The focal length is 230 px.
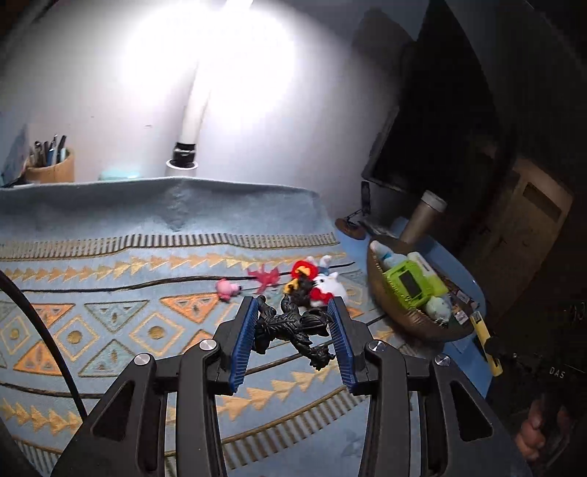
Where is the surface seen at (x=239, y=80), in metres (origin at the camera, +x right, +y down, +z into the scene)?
(-0.083, -0.267, 0.288)

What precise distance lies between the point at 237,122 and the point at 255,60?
115 mm

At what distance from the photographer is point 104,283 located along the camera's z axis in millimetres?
201

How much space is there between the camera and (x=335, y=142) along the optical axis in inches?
17.96

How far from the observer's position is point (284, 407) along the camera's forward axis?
0.177 metres

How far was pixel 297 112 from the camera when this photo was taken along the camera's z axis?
1.227 ft

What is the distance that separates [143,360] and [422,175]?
24.29 inches

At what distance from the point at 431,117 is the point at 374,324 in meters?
0.457

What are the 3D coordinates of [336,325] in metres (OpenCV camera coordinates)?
(0.021, 0.037, 0.097)

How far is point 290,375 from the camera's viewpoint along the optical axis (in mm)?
211

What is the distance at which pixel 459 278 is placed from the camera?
1.664 ft

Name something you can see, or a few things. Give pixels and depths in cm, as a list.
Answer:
- patterned blue rug [110,293]: 19.6 cm
- black figurine [291,326]: 10.5 cm

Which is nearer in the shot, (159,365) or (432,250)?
(159,365)

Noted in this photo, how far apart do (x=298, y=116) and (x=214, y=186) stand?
0.707 ft

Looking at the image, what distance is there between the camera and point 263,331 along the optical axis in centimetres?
10.6

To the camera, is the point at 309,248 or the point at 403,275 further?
the point at 309,248

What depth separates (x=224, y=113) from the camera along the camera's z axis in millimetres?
316

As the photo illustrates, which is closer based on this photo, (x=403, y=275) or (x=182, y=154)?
(x=182, y=154)
